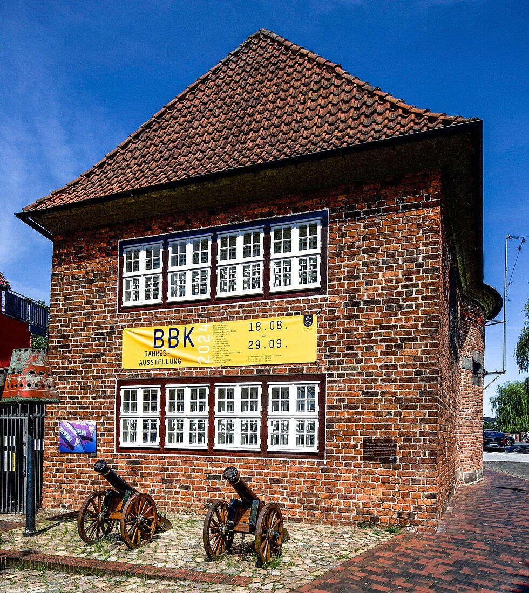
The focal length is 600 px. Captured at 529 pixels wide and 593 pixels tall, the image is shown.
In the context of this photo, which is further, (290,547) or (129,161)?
(129,161)

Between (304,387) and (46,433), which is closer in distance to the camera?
(304,387)

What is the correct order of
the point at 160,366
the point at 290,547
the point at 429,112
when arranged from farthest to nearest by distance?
the point at 160,366, the point at 429,112, the point at 290,547

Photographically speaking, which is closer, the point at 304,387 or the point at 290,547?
the point at 290,547

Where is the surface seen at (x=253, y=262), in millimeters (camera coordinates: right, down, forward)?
(-215, -665, 11570)

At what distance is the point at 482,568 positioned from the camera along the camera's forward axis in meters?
7.21

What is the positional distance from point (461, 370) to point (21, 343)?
14.8m

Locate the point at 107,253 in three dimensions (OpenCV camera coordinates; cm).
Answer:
(-343, -94, 1300)

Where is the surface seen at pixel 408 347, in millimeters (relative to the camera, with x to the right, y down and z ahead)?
(2404, 861, 9961)

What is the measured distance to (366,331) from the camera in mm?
10328

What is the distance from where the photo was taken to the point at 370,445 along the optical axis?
9.97 meters

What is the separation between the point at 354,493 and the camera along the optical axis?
32.6 feet

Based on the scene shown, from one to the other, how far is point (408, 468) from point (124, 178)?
8293 millimetres

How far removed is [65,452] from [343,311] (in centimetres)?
677

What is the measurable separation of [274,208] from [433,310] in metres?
3.59

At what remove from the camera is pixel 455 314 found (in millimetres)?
14586

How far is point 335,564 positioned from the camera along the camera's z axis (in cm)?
736

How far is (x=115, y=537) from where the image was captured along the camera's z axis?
29.5ft

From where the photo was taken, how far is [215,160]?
11.9 meters

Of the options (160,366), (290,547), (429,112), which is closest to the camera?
(290,547)

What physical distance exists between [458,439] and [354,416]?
24.1 ft

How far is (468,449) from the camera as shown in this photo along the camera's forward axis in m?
17.8

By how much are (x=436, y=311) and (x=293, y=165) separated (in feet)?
11.8
